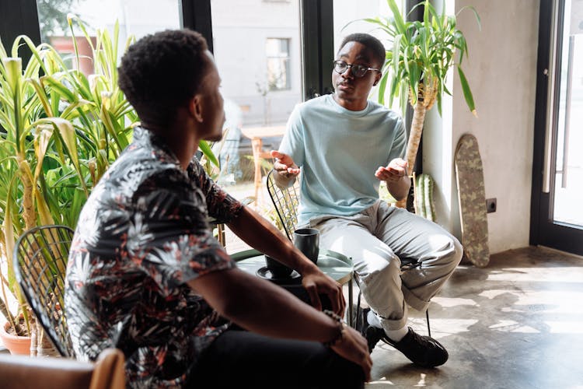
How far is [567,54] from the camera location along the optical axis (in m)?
3.38

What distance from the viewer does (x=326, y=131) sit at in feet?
7.37

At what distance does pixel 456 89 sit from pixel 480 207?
0.75 meters

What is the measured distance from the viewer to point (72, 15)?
2033mm

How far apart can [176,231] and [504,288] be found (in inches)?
100

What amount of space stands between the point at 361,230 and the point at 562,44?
86.7 inches

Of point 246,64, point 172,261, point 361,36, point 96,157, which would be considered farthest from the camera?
point 246,64

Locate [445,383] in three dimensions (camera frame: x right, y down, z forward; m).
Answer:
(0.59, 0.73, 2.06)

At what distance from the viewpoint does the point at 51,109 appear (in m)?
1.75

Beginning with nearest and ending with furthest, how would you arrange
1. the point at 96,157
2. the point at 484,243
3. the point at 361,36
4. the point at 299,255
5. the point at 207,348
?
1. the point at 207,348
2. the point at 299,255
3. the point at 96,157
4. the point at 361,36
5. the point at 484,243

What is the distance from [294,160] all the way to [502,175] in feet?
6.25

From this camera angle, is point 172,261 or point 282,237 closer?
point 172,261

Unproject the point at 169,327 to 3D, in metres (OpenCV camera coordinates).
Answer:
(-0.25, 0.27, 1.09)

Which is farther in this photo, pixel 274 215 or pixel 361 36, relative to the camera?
pixel 274 215

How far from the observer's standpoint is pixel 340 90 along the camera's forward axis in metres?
2.24

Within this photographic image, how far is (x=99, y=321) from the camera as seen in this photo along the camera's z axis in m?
1.05

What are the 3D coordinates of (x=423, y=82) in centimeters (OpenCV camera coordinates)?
(73, -62, 296)

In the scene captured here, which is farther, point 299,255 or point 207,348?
point 299,255

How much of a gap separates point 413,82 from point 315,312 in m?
1.93

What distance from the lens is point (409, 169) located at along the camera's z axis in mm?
2818

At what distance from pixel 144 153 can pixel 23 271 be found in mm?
504

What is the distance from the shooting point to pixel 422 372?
2150 millimetres

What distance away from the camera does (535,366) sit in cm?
217
